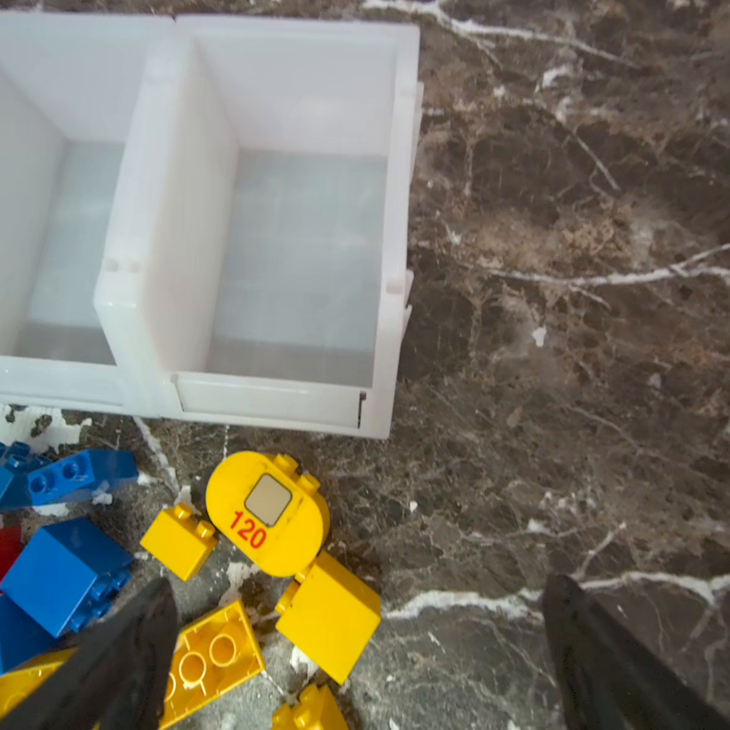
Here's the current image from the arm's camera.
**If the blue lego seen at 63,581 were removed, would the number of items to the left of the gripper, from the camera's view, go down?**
yes

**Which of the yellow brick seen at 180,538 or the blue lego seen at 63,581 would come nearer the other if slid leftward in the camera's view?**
the yellow brick

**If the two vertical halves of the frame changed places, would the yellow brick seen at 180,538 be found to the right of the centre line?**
yes

